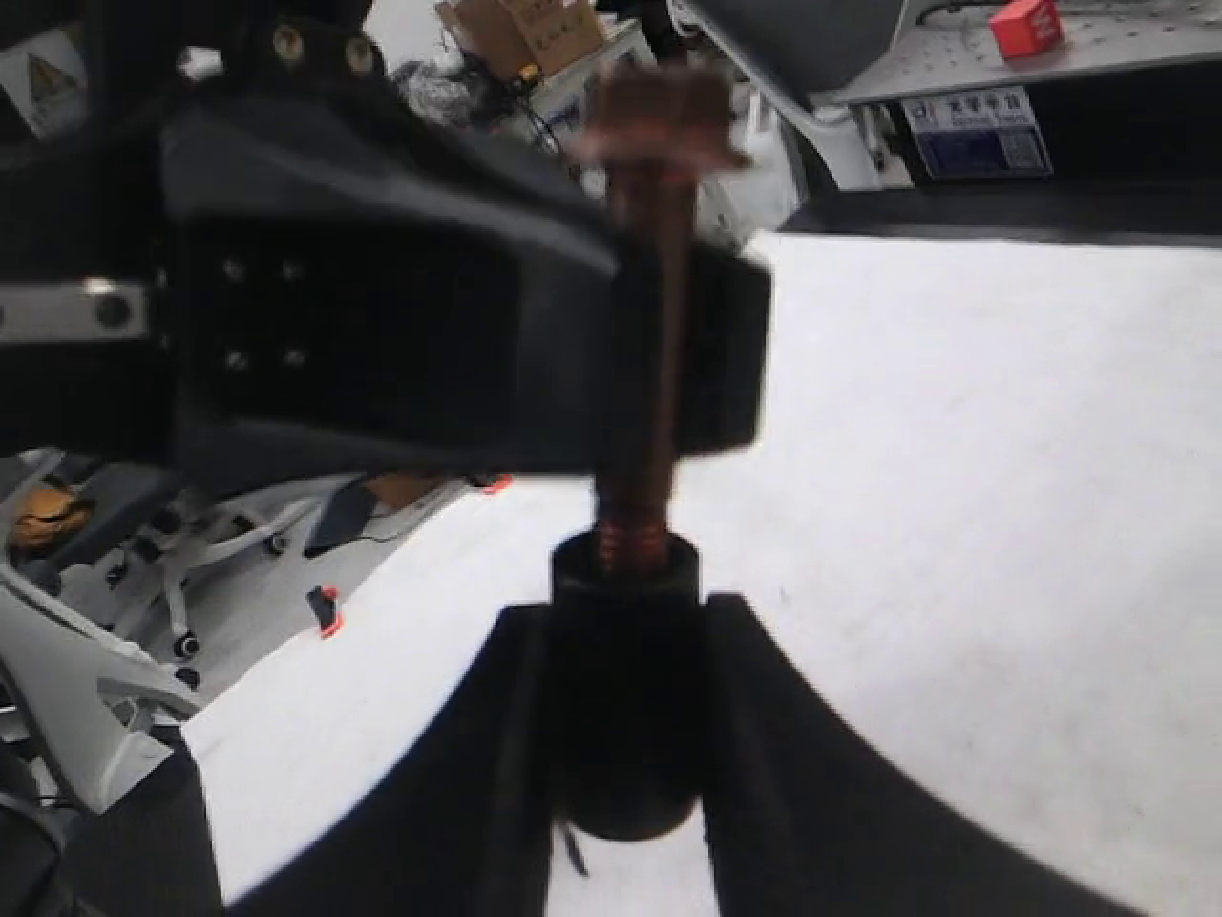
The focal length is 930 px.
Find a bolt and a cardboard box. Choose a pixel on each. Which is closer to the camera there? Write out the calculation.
Bolt: at (659, 119), depth ≈ 9.6 cm
Cardboard box: at (510, 37), depth ≈ 219.4 cm
Comparison: 9.6 < 219.4
Closer: bolt
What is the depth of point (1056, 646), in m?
0.366
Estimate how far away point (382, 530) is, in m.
2.759
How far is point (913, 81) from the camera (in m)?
0.719
